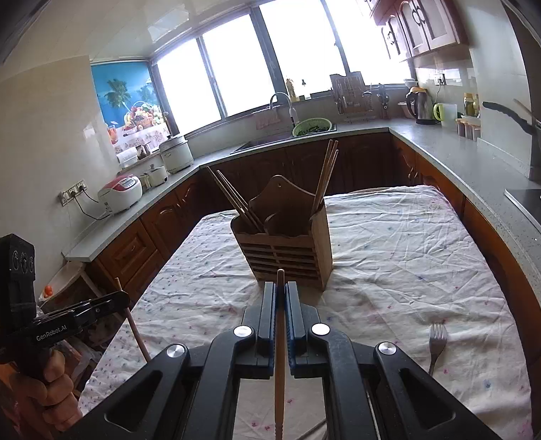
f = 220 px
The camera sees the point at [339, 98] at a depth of 145.0 cm.
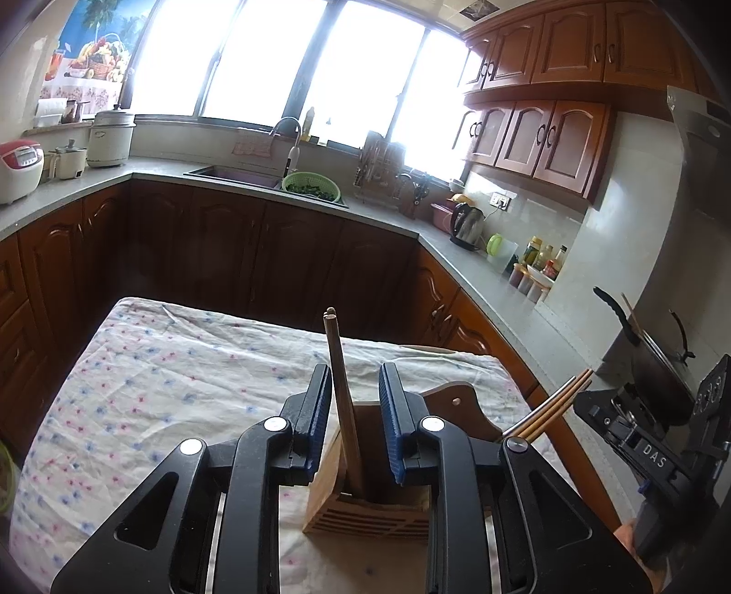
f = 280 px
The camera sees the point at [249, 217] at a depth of 114.0 cm.
